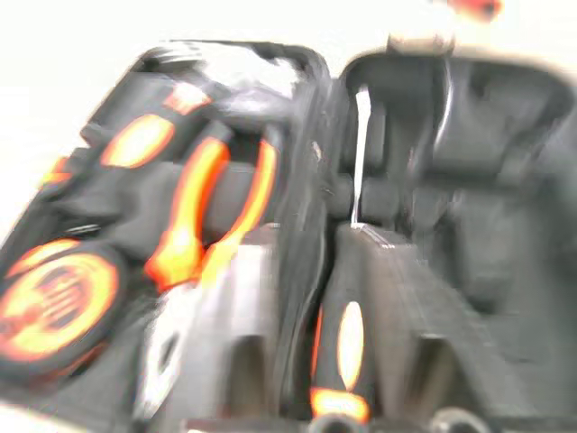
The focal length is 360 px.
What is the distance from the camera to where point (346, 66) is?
0.221 meters

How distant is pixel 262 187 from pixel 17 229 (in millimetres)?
125

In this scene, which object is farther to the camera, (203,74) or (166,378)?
(203,74)

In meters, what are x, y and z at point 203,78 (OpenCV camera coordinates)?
(-0.055, -0.092, 0.232)

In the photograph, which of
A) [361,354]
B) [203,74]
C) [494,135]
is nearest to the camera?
[361,354]

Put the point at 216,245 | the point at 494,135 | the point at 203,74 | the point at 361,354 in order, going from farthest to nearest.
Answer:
1. the point at 203,74
2. the point at 494,135
3. the point at 216,245
4. the point at 361,354

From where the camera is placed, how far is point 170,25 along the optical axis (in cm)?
31.1

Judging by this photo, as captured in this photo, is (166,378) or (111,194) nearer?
(166,378)

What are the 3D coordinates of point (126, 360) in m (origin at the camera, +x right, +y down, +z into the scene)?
(-0.065, 0.057, 0.143)

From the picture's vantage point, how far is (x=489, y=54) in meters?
0.254

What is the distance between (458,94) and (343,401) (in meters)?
0.176

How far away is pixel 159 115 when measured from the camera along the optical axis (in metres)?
0.211

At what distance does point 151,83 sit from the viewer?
0.767ft

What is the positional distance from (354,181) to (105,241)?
0.127 meters

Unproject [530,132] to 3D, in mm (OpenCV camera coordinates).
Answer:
(133, -48, 193)

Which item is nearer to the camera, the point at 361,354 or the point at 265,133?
the point at 361,354

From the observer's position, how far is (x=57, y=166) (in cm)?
19.8

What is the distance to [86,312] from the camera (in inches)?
5.96

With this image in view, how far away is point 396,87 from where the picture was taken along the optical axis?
22.1cm

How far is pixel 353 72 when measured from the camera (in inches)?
8.68

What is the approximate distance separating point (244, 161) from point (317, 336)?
4.22 inches

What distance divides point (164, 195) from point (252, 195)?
0.045m

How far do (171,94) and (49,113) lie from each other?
118 millimetres
